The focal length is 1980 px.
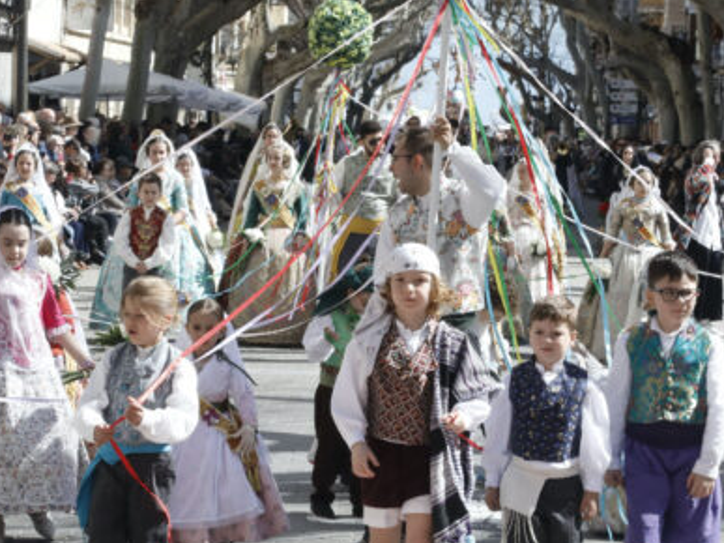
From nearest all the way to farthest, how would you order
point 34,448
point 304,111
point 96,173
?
point 34,448 → point 96,173 → point 304,111

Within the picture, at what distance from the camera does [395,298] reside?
705 centimetres

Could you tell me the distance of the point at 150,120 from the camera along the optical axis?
3823 cm

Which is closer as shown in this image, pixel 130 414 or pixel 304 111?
pixel 130 414

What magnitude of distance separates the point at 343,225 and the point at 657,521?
4408mm

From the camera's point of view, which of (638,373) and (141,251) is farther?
(141,251)

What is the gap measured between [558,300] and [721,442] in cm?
80

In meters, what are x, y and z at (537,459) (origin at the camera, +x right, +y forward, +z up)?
(0.64, 7.19, -0.68)

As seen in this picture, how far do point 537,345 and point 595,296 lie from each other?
9497 millimetres

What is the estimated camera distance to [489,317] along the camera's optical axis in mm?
9272

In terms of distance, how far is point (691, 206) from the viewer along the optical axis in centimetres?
1946

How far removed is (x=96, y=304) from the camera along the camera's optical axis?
58.6 ft

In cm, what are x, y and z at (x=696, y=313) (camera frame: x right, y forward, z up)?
(281, 1666, -35)

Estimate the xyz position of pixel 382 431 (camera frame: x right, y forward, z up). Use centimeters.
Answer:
(7, 703, -57)

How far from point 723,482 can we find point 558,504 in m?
4.29

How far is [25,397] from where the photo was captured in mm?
8893

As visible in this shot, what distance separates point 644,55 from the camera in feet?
156

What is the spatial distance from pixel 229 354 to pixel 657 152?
38523 mm

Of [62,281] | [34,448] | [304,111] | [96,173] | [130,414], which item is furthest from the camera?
[304,111]

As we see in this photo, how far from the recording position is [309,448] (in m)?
11.8

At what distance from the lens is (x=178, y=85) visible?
36185 millimetres

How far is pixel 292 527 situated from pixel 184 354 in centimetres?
241

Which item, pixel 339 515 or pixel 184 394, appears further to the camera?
pixel 339 515
